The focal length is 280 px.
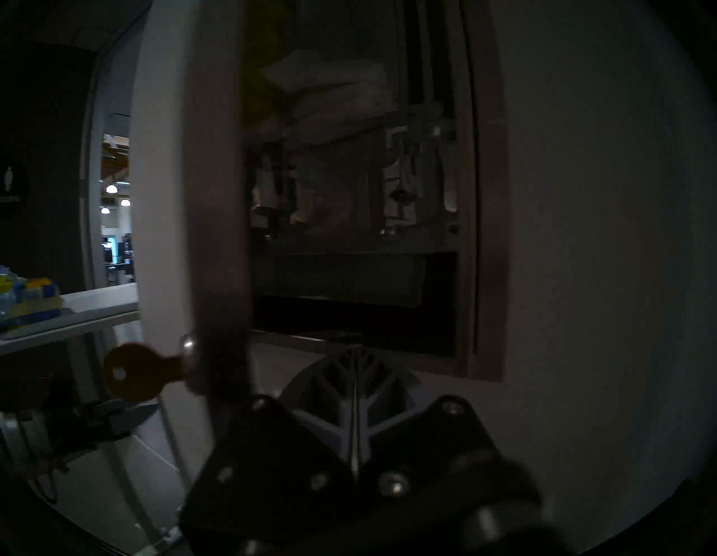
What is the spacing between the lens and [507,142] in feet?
0.671

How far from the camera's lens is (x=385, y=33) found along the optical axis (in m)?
0.210

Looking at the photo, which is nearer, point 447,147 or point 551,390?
point 447,147

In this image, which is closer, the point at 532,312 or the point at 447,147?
the point at 447,147

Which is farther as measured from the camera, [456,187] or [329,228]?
[329,228]

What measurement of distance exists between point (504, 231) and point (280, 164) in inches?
8.24

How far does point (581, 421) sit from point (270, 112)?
1.362 ft

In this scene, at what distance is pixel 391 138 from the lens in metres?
0.207

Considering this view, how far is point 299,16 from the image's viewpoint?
0.242 m

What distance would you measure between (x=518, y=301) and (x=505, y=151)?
0.408ft

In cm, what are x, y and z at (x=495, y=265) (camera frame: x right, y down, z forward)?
(11.8, -0.9, 22.1)

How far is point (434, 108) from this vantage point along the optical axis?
0.646 feet

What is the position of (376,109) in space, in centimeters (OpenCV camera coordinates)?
(1.9, -13.4, 21.0)

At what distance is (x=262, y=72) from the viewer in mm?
256

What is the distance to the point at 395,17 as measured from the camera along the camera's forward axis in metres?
0.206

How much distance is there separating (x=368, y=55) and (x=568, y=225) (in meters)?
0.221

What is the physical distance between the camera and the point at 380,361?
104mm

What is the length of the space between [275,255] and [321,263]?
5.5 centimetres

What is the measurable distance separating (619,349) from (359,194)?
0.255 m

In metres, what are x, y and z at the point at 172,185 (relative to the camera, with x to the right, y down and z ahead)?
(-0.285, -0.142, 0.397)

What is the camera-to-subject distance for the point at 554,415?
0.706 ft
